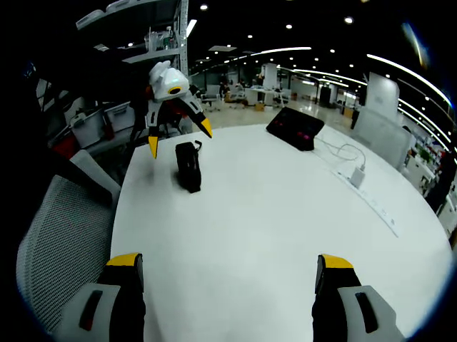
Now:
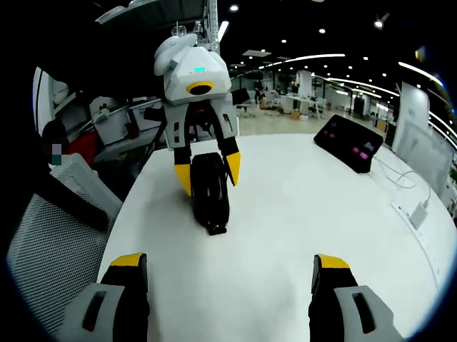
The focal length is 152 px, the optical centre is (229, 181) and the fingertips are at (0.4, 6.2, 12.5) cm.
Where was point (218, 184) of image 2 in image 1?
[193, 159]
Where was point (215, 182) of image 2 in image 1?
[191, 158]
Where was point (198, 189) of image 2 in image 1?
[180, 162]
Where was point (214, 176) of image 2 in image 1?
[191, 154]
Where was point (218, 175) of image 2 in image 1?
[193, 153]
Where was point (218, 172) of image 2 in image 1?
[192, 150]
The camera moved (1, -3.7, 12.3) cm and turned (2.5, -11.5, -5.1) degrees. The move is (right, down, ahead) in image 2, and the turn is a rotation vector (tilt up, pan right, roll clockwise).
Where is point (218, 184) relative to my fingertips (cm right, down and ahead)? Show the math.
Match in image 1: (193, 159)
Lens distortion: small
Without the rotation = (193, 159) rotated by (-2.5, 11.5, 5.1) degrees = (226, 165)
Parallax in y = 165 - 184 = -19 px
Pixels from centre = 165 - 181 = -16 px
Depth = (focal length * move down - pixels from centre * move ahead) / parallax = (152 * (-3.7) - (-16) * 12.3) / (-19) = (-562.4 - (-196.8)) / (-19) = -365.6 / (-19) = 19.2 cm
Right of the camera = (x - centre x) * depth / focal length = (218 - 229) * 19.2 / 152 = -1.4 cm
Down from the camera = (y - centre y) * depth / focal length = (184 - 181) * 19.2 / 152 = 0.4 cm
From the fingertips = (right, down, depth) - fingertips = (-1.4, 0.4, 19.2) - (0.4, 6.2, 12.5) = (-1.8, -5.8, 6.7) cm
If I closed now, would that point be between the fingertips? no
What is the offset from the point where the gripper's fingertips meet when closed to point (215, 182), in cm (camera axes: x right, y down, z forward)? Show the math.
Match in image 1: (191, 158)
Lens distortion: small
Without the rotation = (191, 158) rotated by (-2.5, 11.5, 5.1) degrees = (224, 163)
Parallax in y = 163 - 182 = -19 px
Pixels from centre = 163 - 181 = -18 px
Depth = (focal length * move down - pixels from centre * move ahead) / parallax = (152 * (-3.7) - (-18) * 12.3) / (-19) = (-562.4 - (-221.4)) / (-19) = -341 / (-19) = 17.9 cm
Right of the camera = (x - centre x) * depth / focal length = (215 - 229) * 17.9 / 152 = -1.6 cm
Down from the camera = (y - centre y) * depth / focal length = (182 - 181) * 17.9 / 152 = 0.1 cm
From the fingertips = (right, down, depth) - fingertips = (-1.6, 0.1, 17.9) - (0.4, 6.2, 12.5) = (-2.0, -6.1, 5.4) cm
If I closed now, would that point be between the fingertips? no
